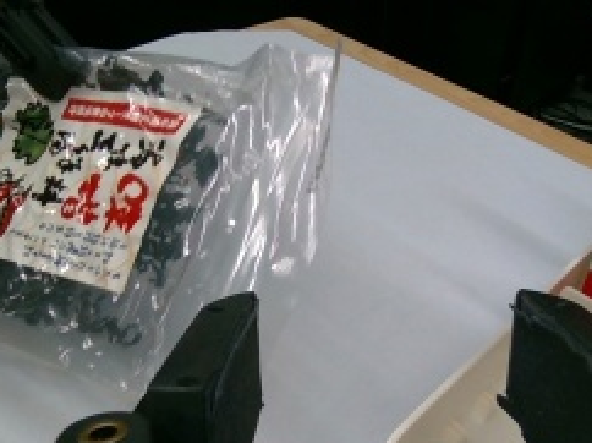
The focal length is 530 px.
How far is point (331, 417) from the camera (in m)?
0.272
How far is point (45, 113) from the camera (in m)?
0.282
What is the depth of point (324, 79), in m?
0.277
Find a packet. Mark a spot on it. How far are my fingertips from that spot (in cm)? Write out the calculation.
Where the fingertips would meet: at (381, 324), depth ≈ 11.2 cm
Packet: at (113, 204), depth ≈ 26.3 cm
Ahead = object depth − fingertip depth = 26.3 − 11.2 = 15.1 cm
Right of the fingertips ≈ -12.1 cm
Down from the fingertips ≈ -5.1 cm
Straight-line distance = √(ahead² + right² + down²) = √(15.1² + (-12.1)² + (-5.1)²) = 20.0 cm
